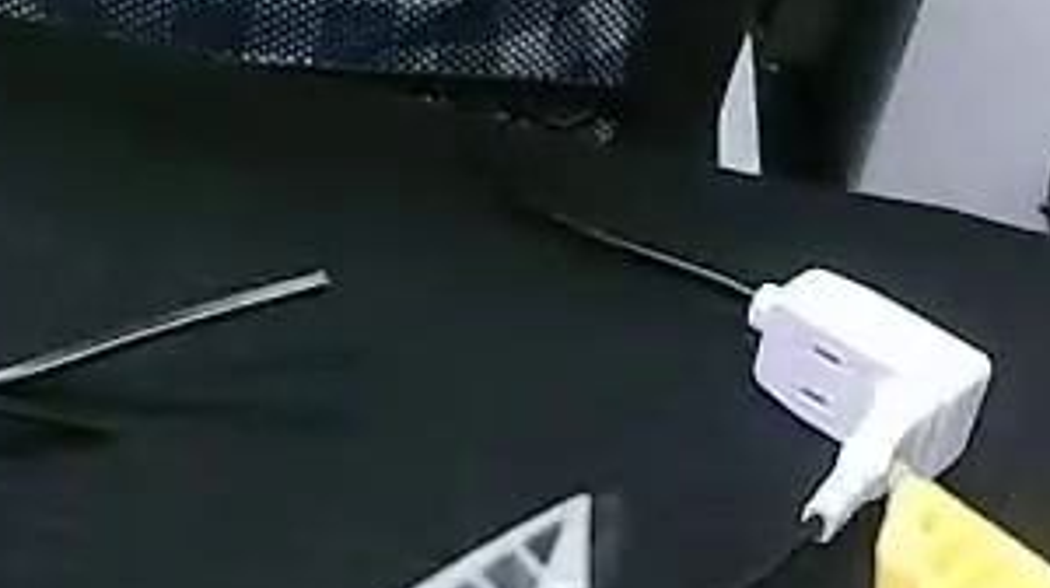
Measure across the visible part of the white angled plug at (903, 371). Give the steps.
True span: about 4.2 cm
Edges: (792, 412), (973, 347)
Span in the image = sqrt((973 - 792)^2 + (412 - 347)^2) = 192 px
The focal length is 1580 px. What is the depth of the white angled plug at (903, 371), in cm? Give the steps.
Distance from the camera = focal length * true span / span in the image = 1580 * 4.2 / 192 = 34.6 cm
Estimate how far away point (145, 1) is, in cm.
47.4
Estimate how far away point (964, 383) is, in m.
0.33
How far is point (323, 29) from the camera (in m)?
0.49
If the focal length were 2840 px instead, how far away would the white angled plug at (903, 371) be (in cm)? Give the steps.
Distance from the camera = focal length * true span / span in the image = 2840 * 4.2 / 192 = 62.1 cm
